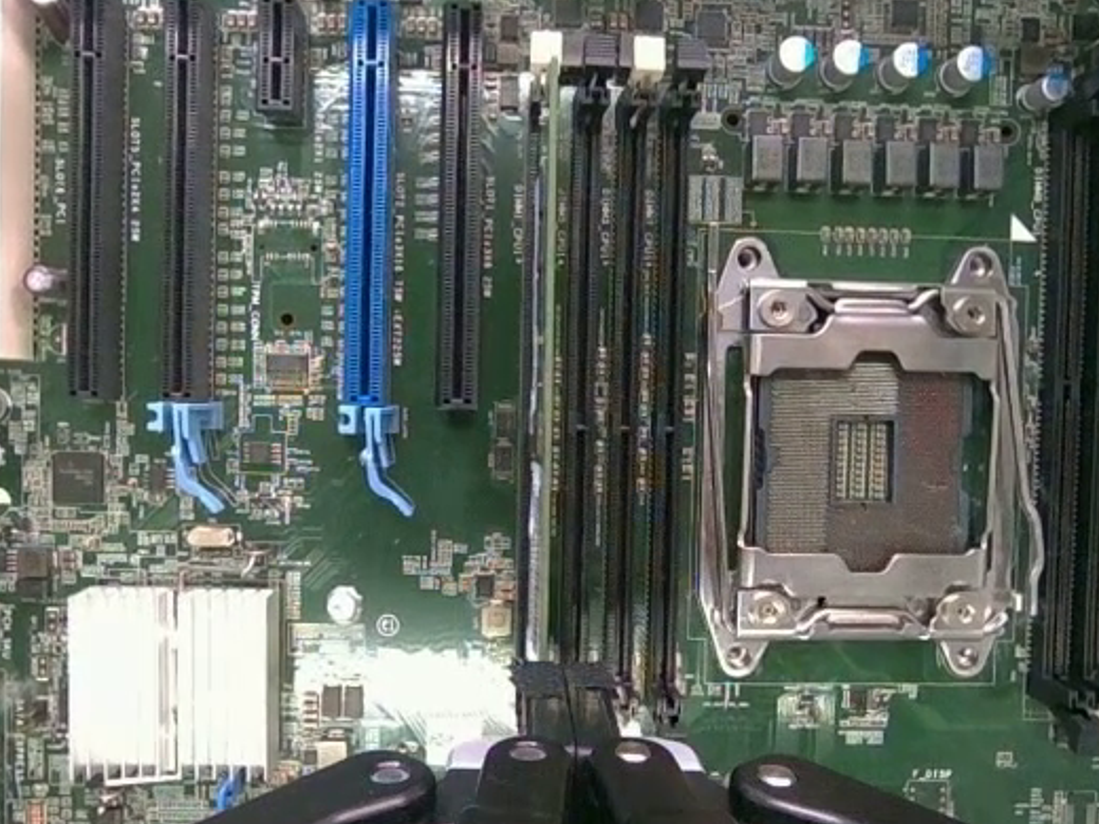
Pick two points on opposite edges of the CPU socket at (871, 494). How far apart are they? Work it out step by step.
Real size ≈ 8.3 cm
Edges: (868, 638), (876, 283)
Size in the image = √((876 - 868)² + (638 - 283)²) = 355 px
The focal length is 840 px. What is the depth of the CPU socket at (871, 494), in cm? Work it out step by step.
Distance = focal length × real size / size in the image = 840 × 8.3 / 355 = 19.6 cm
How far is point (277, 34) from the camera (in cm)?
18.2
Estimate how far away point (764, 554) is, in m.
0.193
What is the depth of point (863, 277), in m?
0.196
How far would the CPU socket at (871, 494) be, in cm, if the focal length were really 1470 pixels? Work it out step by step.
Distance = focal length × real size / size in the image = 1470 × 8.3 / 355 = 34.4 cm
